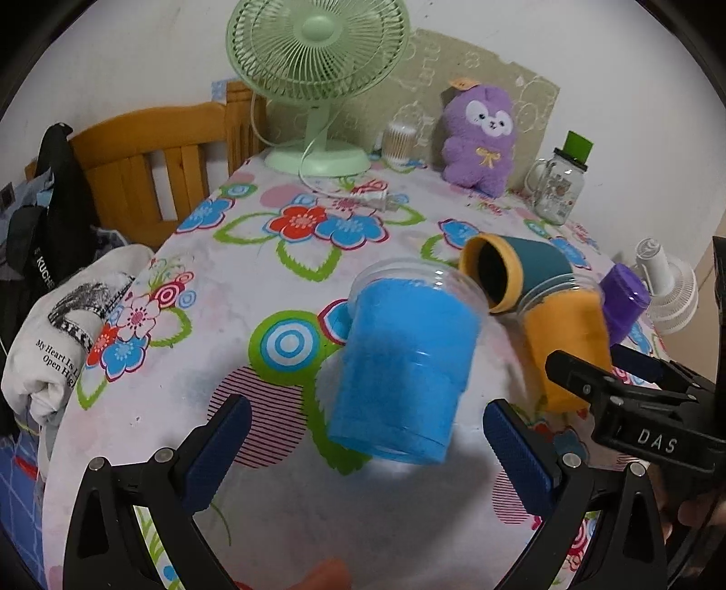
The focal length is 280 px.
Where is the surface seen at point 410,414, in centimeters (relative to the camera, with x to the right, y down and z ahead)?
(1.7, 3.6, 9.8)

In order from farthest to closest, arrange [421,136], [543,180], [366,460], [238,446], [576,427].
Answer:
[421,136]
[543,180]
[576,427]
[366,460]
[238,446]

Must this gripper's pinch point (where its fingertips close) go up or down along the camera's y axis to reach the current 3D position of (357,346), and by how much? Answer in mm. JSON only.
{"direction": "up", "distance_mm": 22}

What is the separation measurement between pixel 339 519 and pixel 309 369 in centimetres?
8.7

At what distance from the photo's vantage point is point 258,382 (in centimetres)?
14.9

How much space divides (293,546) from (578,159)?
1.976 feet

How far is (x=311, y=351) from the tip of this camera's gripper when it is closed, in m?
0.053

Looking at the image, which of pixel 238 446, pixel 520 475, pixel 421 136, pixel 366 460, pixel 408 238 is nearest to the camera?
pixel 520 475

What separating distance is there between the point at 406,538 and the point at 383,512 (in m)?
0.019

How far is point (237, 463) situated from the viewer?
0.382 ft

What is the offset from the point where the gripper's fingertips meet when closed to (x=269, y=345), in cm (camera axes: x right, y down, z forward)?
(-6.0, -1.7, 3.7)

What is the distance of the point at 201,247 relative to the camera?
0.222 m

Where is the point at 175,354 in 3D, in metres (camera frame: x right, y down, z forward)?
(-0.122, 0.024, 0.149)

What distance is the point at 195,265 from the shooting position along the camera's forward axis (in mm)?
205

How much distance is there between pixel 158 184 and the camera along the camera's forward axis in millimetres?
475

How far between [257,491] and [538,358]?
193 millimetres

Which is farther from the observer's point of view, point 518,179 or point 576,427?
point 518,179

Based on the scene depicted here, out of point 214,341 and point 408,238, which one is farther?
point 408,238

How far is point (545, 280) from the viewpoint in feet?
0.644

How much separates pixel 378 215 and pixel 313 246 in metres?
0.097

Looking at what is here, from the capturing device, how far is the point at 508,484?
0.125 m

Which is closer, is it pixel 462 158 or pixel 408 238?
pixel 408 238

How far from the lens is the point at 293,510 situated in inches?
4.19

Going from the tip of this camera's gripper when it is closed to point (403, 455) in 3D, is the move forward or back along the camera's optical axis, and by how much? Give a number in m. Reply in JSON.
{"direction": "back", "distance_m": 0.025}

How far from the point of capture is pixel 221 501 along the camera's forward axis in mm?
101

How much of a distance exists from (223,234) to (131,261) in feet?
0.992

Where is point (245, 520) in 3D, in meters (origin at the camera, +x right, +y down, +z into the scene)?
(-0.057, 0.097, 0.097)
